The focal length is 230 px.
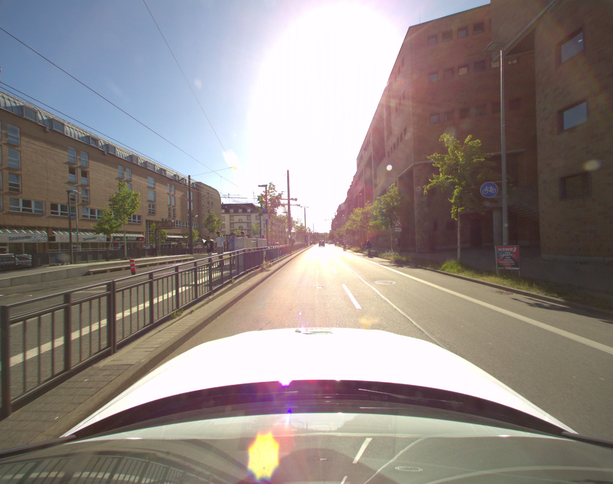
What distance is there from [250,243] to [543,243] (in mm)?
16019

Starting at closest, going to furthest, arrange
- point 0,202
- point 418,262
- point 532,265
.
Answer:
point 532,265 < point 418,262 < point 0,202

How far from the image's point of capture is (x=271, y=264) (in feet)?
43.0

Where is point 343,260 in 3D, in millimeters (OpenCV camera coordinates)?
(2642, 1580, 18561)

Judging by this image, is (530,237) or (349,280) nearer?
(349,280)

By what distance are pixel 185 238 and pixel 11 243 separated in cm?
2491

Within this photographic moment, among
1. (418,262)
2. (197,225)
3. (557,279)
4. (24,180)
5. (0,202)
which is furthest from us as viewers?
(197,225)

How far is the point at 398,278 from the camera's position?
9.42 m

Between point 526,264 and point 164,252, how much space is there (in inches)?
1107

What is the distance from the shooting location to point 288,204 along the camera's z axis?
26696mm

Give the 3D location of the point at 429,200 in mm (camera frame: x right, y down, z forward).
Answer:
(13439, -4548, 25966)

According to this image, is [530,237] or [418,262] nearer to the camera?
[418,262]

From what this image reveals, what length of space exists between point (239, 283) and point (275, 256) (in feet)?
25.0

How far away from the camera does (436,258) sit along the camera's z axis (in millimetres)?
16440

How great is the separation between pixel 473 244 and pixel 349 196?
4803cm

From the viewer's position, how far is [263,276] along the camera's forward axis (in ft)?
31.4

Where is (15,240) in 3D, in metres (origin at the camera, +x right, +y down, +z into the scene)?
(-33.69, 0.02, 26.14)

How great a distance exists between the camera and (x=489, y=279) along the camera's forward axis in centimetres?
830

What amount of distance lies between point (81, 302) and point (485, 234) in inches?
1129

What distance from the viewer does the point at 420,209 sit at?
2171 centimetres

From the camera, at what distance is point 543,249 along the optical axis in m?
13.0

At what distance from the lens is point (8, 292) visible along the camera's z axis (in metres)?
8.27

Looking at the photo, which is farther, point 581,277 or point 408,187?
point 408,187
